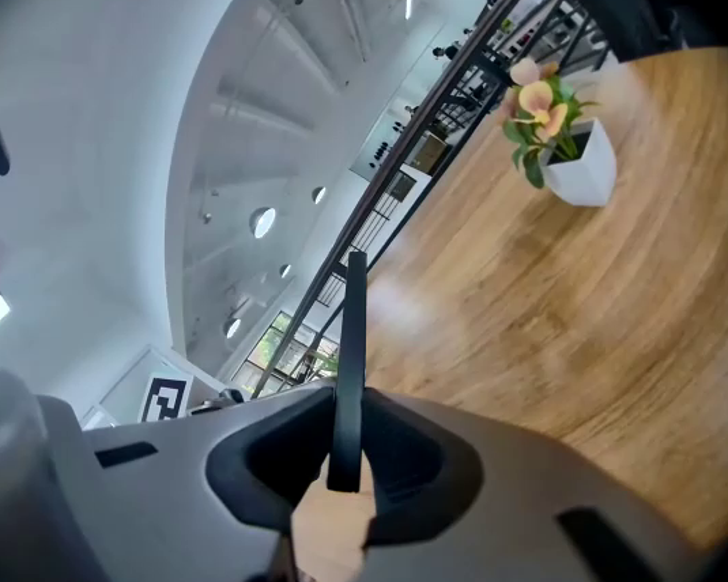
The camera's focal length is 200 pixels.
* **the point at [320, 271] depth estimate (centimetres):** 115.6
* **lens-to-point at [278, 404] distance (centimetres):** 7.9
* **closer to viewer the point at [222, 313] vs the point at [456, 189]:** point at [456, 189]
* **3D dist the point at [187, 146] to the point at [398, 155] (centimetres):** 124.4
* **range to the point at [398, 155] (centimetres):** 79.6
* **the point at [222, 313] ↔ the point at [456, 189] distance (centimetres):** 532.1
